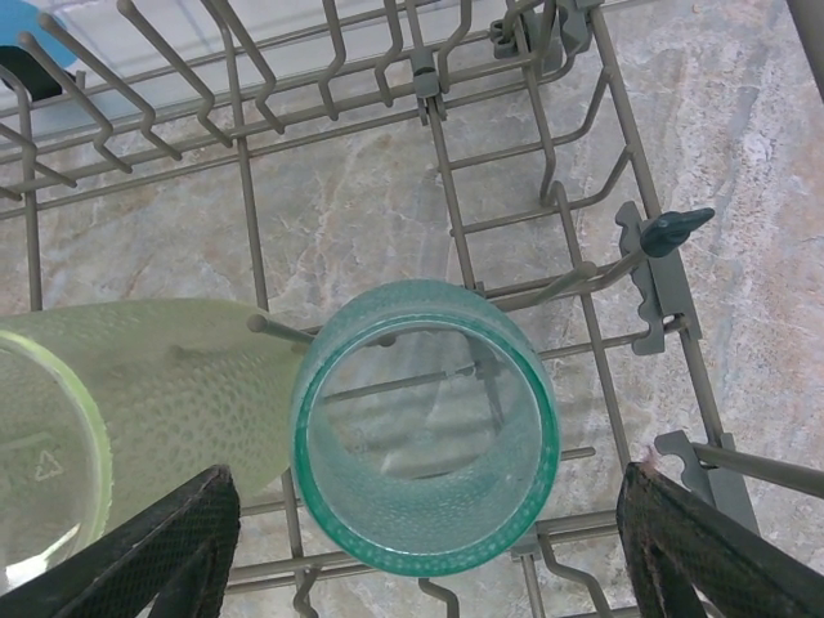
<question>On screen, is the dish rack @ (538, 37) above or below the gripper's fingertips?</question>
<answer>The dish rack @ (538, 37) appears above the gripper's fingertips in the image.</answer>
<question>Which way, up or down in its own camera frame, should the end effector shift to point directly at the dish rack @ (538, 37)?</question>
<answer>Should be up.</answer>
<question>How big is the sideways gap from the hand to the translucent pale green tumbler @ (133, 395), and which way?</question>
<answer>About 63 millimetres left.</answer>
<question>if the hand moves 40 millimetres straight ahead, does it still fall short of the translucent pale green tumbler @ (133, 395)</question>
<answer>No.</answer>
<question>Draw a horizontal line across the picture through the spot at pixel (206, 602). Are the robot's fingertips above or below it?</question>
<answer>The robot's fingertips appear above the spot at pixel (206, 602) in the picture.</answer>
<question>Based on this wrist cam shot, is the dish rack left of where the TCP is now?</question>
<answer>No.</answer>
